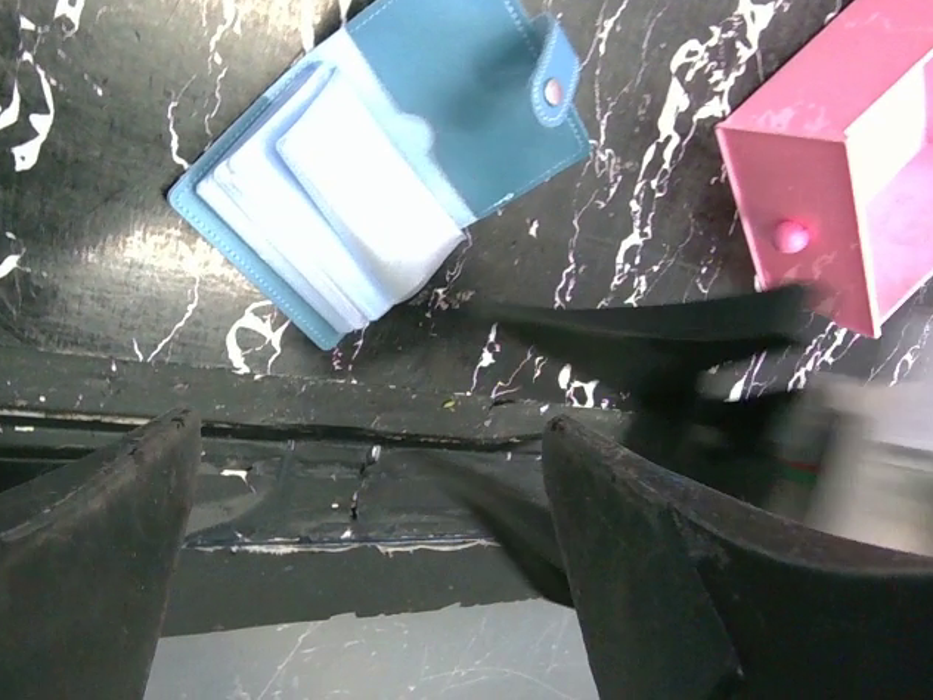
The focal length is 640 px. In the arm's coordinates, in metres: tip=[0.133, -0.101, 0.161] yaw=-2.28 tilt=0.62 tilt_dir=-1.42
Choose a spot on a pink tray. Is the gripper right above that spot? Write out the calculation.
Pink tray: pixel (834, 142)
Where the gripper would land: (228, 266)
Error right in the picture ≈ 0.288 m
Error up in the picture ≈ 0.044 m
Picture right, in the arm's axes = (cos(yaw), sin(yaw)) = (cos(-2.28), sin(-2.28)) = (-0.651, -0.759)
Picture up, in the arm's axes = (-sin(yaw), cos(yaw)) = (0.759, -0.651)
Move = error right × picture right + error up × picture up = 0.288 × (-0.651, -0.759) + 0.044 × (0.759, -0.651) = (-0.154, -0.247) m
Goal = tip + move = (0.133, -0.101) + (-0.154, -0.247) = (-0.021, -0.348) m
Length of the move = √((-0.154)² + (-0.247)²) = 0.291 m
Lined up (within 0.02 m)? 0.291 ≥ 0.02, so no
